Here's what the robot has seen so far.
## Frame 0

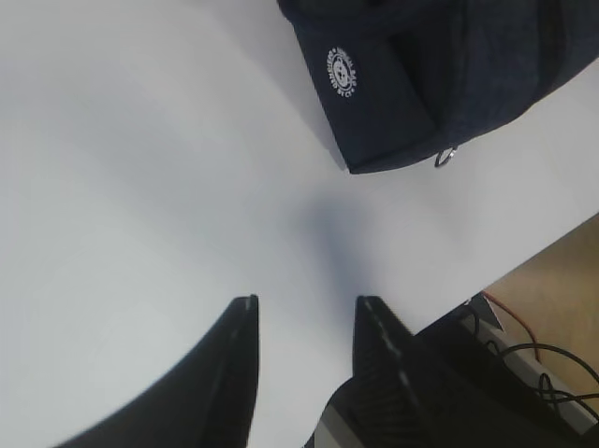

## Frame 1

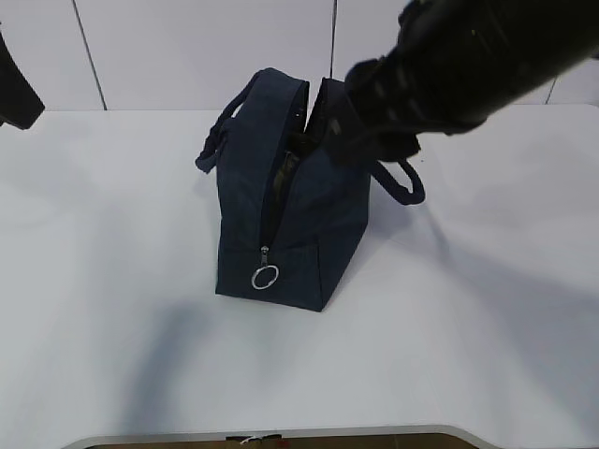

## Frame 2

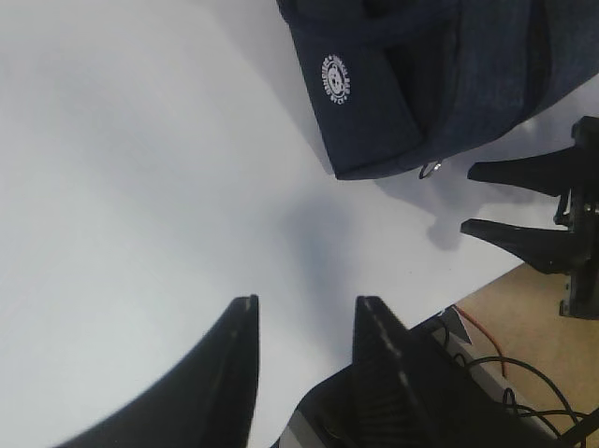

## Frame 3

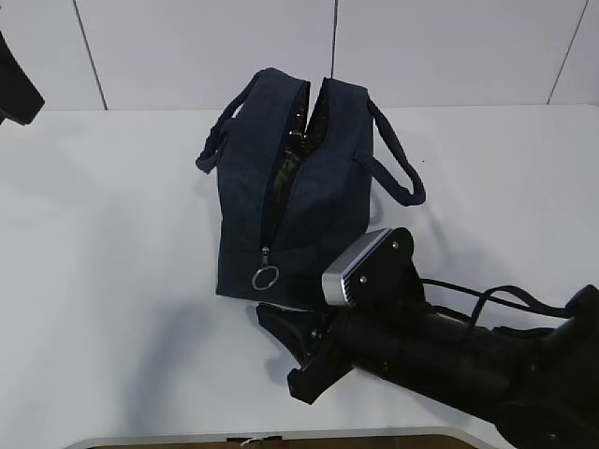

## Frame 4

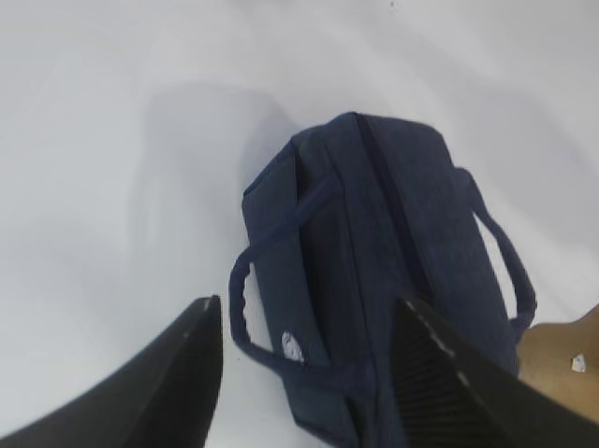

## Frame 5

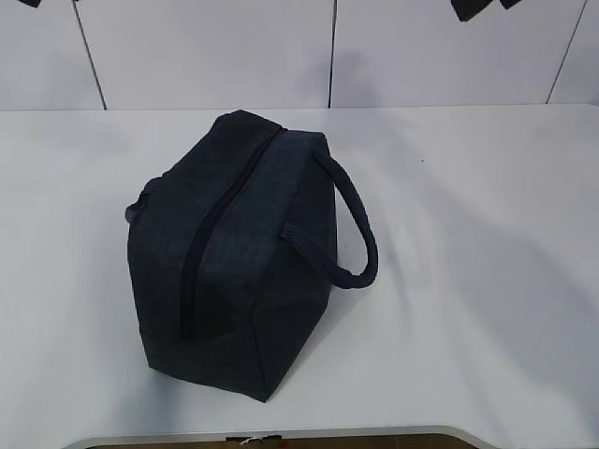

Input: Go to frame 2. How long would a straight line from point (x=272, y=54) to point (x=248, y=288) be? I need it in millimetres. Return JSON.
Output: {"value_mm": 187}
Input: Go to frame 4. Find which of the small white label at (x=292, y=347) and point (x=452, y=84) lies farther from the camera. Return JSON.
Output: {"value": "point (x=452, y=84)"}
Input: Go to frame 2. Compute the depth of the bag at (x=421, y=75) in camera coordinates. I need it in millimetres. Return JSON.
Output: {"value_mm": 253}
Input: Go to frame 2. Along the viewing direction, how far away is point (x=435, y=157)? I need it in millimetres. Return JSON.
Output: {"value_mm": 288}
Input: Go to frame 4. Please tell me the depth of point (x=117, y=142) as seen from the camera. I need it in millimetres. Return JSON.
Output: {"value_mm": 435}
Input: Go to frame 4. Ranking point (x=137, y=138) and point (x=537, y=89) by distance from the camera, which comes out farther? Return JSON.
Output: {"value": "point (x=537, y=89)"}
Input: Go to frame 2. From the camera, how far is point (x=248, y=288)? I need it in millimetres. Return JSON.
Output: {"value_mm": 360}
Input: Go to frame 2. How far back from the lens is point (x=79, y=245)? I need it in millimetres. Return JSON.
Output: {"value_mm": 332}
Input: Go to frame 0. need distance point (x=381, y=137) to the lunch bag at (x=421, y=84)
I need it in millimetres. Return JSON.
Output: {"value_mm": 57}
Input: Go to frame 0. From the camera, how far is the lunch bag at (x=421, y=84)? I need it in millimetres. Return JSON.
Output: {"value_mm": 257}
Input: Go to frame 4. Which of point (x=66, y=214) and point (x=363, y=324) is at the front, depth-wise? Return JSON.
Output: {"value": "point (x=363, y=324)"}
